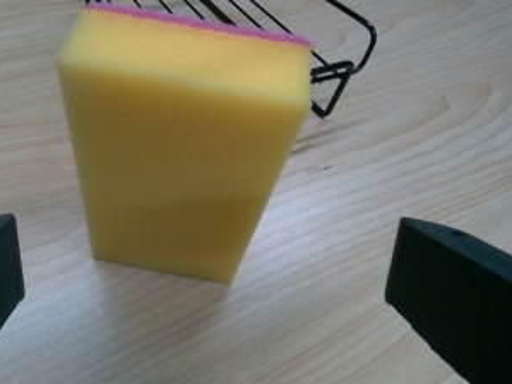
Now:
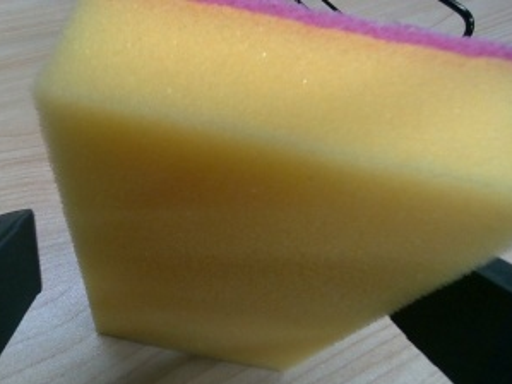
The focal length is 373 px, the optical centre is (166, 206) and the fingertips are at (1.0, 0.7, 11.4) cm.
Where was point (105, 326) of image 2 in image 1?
[98, 252]
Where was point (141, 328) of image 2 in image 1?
[123, 247]
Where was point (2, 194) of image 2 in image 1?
[22, 166]
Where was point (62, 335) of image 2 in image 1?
[67, 261]
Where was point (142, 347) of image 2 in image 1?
[126, 268]
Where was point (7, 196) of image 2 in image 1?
[26, 168]
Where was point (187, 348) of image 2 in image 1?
[157, 266]
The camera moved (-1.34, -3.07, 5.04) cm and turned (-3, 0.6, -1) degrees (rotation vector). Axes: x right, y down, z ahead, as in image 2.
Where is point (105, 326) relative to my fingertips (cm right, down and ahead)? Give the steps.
Same point in image 1: (98, 252)
Lens distortion: small
Corrected for the turn = (98, 252) rotated by (3, -0.6, 1) degrees = (94, 231)
Disparity in y = 231 - 326 = -95 px
Pixels from centre = 231 - 206 = 25 px
Depth = (focal length * move down - pixels from centre * move ahead) / disparity = (373 * (-3.07) - 25 * 5.04) / (-95) = (-1145.11 - 126) / (-95) = -1271.11 / (-95) = 13.4 cm
Right of the camera = (x - centre x) * depth / focal length = (105 - 166) * 13.4 / 373 = -2.2 cm
Down from the camera = (y - centre y) * depth / focal length = (326 - 206) * 13.4 / 373 = 4.3 cm
Offset = (right, down, depth) - fingertips = (-2.2, 4.3, 13.4) - (1.0, 0.7, 11.4) = (-3.2, 3.6, 2.0) cm
Between the fingers? no
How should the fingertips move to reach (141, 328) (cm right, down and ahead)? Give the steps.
Same point in image 1: (123, 247)
Lens distortion: small
Corrected for the turn = (123, 247) rotated by (3, -0.6, 1) degrees = (119, 227)
Disparity in y = 227 - 328 = -101 px
Pixels from centre = 227 - 206 = 21 px
Depth = (focal length * move down - pixels from centre * move ahead) / disparity = (373 * (-3.07) - 21 * 5.04) / (-101) = (-1145.11 - 105.84) / (-101) = -1250.95 / (-101) = 12.4 cm
Right of the camera = (x - centre x) * depth / focal length = (141 - 166) * 12.4 / 373 = -0.8 cm
Down from the camera = (y - centre y) * depth / focal length = (328 - 206) * 12.4 / 373 = 4.1 cm
Offset = (right, down, depth) - fingertips = (-0.8, 4.1, 12.4) - (1.0, 0.7, 11.4) = (-1.8, 3.4, 1.0) cm
Between the fingers? no
